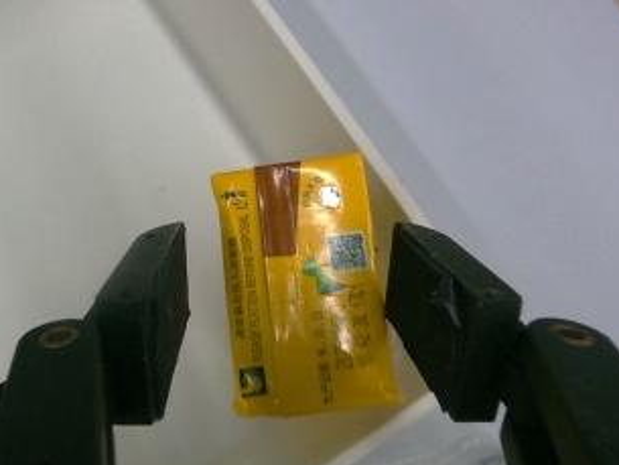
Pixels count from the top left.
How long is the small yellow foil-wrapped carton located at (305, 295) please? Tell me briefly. It's 0.065 meters long.
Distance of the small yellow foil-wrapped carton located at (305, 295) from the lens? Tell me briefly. 0.115 meters.
